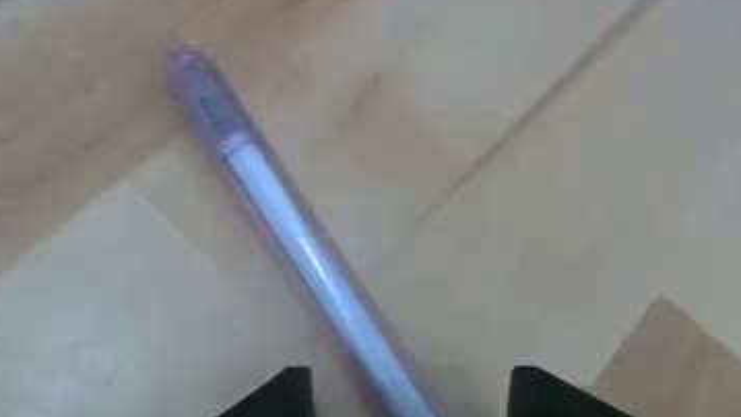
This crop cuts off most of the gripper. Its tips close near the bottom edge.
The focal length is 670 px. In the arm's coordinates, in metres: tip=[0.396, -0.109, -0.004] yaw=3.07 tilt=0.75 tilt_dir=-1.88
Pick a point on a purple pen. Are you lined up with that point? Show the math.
Purple pen: at (306, 246)
Where the gripper would land, going straight down: (410, 404)
Error right in the picture: about -0.019 m
Error up in the picture: about 0.027 m
Picture right, in the arm's axes = (cos(yaw), sin(yaw)) = (cos(3.07), sin(3.07)) = (-0.997, 0.072)
Picture up, in the arm's axes = (-sin(yaw), cos(yaw)) = (-0.072, -0.997)
Move = error right * picture right + error up * picture up = -0.019 * (-0.997, 0.072) + 0.027 * (-0.072, -0.997) = (0.017, -0.028) m
Goal = tip + move = (0.396, -0.109) + (0.017, -0.028) = (0.413, -0.137) m
Length of the move = sqrt(0.017^2 + (-0.028)^2) = 0.033 m
Lined up (within 0.02 m)? 0.033 >= 0.02, so no
